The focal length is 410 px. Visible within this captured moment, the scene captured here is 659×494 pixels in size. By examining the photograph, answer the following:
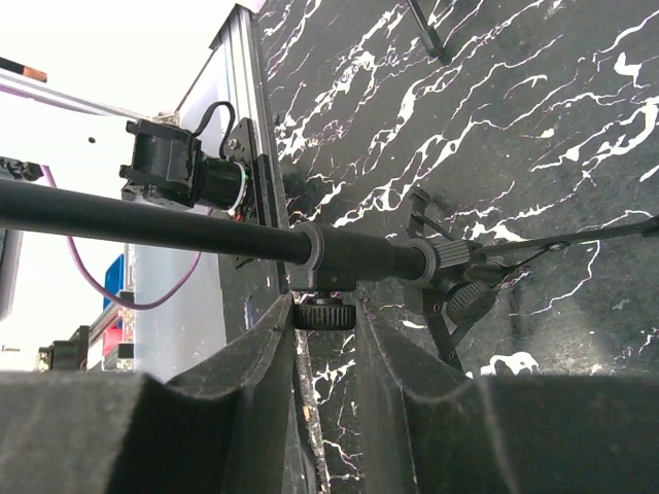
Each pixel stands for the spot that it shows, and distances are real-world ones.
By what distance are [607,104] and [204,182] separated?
0.385 m

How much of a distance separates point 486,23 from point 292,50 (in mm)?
264

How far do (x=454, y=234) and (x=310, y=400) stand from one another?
205mm

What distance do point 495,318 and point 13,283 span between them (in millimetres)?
1984

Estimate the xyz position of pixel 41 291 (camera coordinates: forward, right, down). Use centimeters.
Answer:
(179.5, -129.6, 18.3)

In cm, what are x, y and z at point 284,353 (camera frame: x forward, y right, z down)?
(9.1, -1.0, 2.3)

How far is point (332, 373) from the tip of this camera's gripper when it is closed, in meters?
0.225

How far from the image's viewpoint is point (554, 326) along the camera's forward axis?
0.226 m

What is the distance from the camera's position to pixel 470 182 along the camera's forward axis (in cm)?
27.9

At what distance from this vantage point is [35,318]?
1.741 meters

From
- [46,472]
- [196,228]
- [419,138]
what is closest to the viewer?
[46,472]

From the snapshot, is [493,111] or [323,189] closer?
[493,111]

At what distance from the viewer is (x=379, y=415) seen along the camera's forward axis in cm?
6.2

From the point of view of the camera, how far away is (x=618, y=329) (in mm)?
203

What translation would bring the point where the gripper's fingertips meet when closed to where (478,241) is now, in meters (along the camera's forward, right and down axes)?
(0.119, 0.100, -0.026)

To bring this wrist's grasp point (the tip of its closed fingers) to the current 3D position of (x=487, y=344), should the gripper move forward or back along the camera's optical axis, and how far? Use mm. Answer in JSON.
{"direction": "forward", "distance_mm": 105}

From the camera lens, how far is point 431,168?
0.305 metres

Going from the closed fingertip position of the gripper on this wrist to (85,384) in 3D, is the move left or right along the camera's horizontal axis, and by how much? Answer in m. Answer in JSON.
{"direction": "left", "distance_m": 0.019}

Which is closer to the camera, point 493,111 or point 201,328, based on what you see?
point 493,111

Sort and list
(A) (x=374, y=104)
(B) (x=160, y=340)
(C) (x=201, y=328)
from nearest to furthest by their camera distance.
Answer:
(A) (x=374, y=104) → (C) (x=201, y=328) → (B) (x=160, y=340)

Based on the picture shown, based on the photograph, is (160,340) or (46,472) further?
(160,340)

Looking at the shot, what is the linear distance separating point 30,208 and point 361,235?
3.75 inches

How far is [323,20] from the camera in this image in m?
0.443

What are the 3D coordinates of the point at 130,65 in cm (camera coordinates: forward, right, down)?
(68.2, -34.1, -31.7)

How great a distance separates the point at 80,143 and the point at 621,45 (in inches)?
16.95

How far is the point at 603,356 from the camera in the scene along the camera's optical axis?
206 mm

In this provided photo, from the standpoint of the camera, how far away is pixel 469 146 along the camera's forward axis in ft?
0.928
